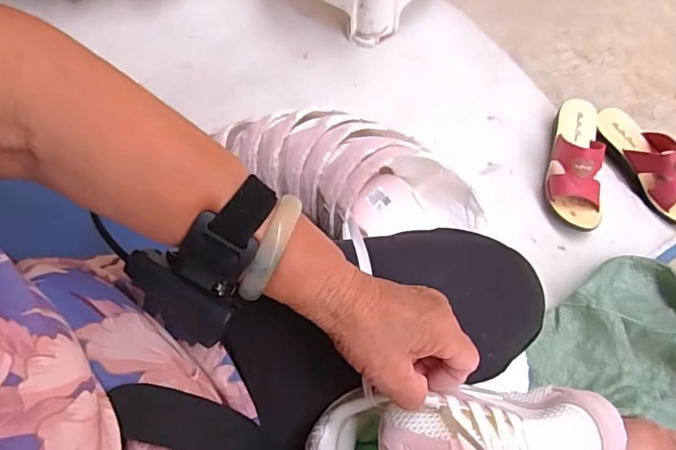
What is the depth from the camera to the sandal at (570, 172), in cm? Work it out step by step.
Opposite edges: (579, 98), (572, 226)
True span across the view ≈ 20.6 cm
Span in the image = √((579 - 572)² + (226 - 98)²) = 128 px
Focal length ≈ 510 px
Depth = focal length × true span / span in the image = 510 × 20.6 / 128 = 82.1 cm
